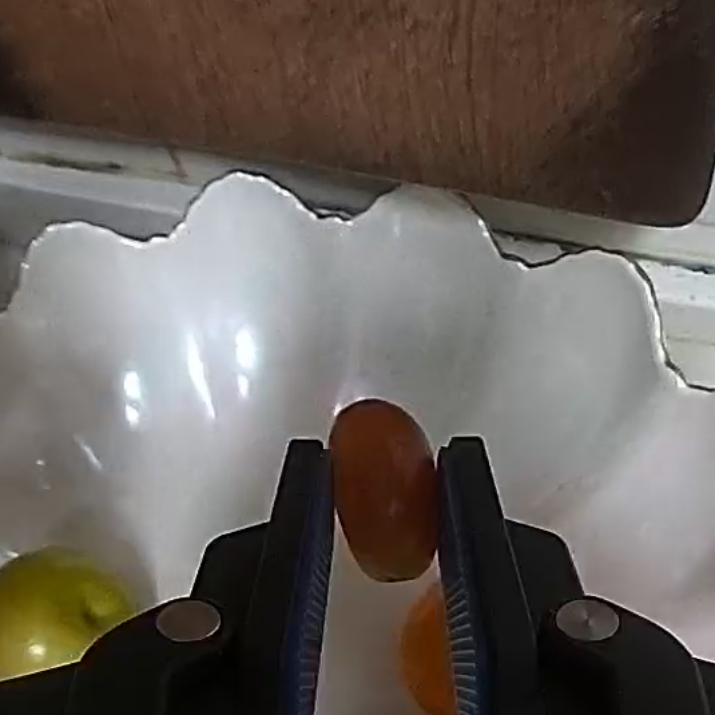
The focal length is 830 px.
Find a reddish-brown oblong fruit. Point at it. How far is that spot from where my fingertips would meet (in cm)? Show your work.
Where the fingertips would meet: at (390, 468), depth ≈ 12.9 cm
Reddish-brown oblong fruit: at (382, 464), depth ≈ 11.5 cm
Ahead = object depth − fingertip depth = 11.5 − 12.9 = -1.4 cm
Right of the fingertips ≈ -0.1 cm
Down from the fingertips ≈ -0.5 cm
Straight-line distance = √(ahead² + right² + down²) = √((-1.4)² + (-0.1)² + (-0.5)²) = 1.5 cm
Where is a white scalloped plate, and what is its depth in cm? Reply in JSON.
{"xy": [122, 416], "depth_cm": 25.8}
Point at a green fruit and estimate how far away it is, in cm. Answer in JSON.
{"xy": [48, 603], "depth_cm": 18.6}
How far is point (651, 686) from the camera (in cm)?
6.6
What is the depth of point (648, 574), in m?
0.199
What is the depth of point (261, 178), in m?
0.257
